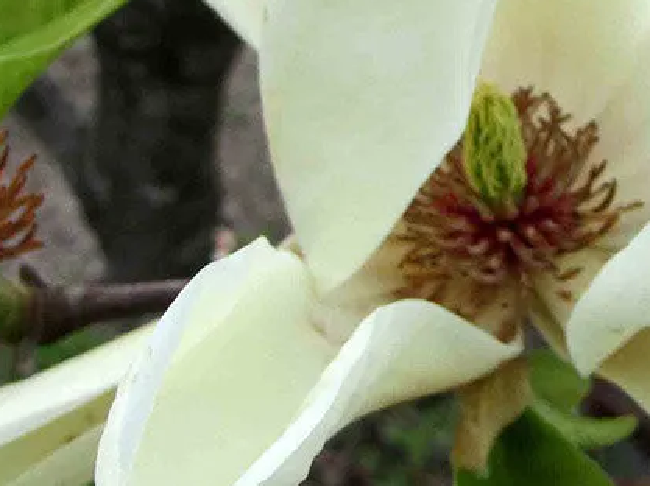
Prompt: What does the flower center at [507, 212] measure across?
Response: Roughly 1.1in

